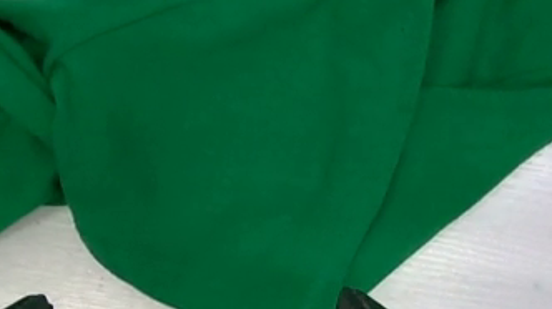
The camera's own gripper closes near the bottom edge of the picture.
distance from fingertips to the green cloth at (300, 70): 148 mm.
